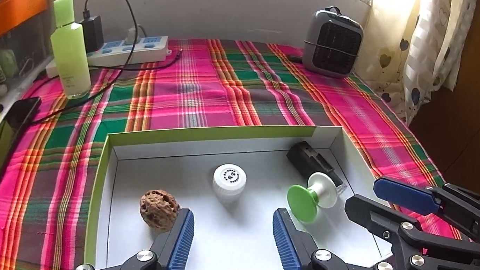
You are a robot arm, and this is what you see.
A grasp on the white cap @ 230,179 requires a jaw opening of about 2.6 centimeters.
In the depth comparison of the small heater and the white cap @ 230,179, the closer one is the white cap.
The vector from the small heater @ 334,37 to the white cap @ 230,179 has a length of 34.8 centimeters.
